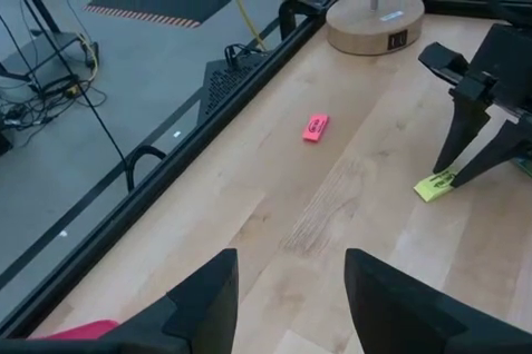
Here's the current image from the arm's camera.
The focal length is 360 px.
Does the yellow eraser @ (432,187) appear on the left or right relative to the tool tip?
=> Right.
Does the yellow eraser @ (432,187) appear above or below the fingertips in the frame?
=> Above.
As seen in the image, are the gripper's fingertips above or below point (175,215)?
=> Below.
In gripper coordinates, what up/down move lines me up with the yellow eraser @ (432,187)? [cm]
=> 4.9cm down.
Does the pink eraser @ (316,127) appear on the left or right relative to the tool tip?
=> Right.
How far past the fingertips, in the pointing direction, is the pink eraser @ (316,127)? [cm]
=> 34.1cm.
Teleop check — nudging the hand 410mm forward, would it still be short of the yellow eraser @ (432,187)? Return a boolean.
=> False
